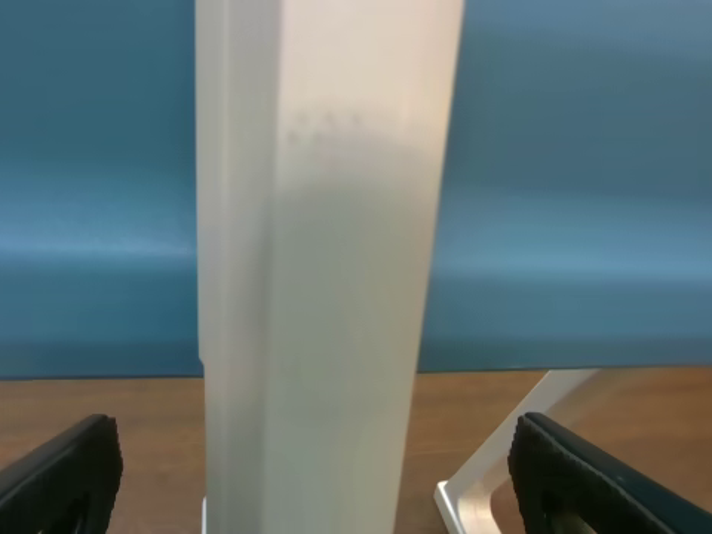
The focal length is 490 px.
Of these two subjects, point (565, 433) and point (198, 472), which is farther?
point (198, 472)

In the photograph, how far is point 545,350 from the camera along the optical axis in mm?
92

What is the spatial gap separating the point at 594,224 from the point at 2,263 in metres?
0.097

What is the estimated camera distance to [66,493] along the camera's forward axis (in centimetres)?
7.6

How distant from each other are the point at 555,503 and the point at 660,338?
0.039 metres

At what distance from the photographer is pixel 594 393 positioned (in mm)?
199

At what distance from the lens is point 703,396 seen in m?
0.465

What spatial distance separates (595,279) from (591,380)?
12.3 cm

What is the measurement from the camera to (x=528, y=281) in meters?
0.087

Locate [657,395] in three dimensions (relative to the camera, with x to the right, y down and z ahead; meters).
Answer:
(0.268, 0.115, 0.454)

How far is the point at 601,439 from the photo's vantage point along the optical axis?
0.391m

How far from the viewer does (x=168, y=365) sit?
76 millimetres

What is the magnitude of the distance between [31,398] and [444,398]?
307 millimetres

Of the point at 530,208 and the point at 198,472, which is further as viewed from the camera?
the point at 198,472

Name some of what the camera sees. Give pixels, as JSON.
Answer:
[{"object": "slender white plastic pipette", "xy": [325, 267]}]

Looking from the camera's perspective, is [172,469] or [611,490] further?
[172,469]

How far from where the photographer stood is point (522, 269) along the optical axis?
8.6cm

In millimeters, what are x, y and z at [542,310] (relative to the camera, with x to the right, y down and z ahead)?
(33, 8, 89)
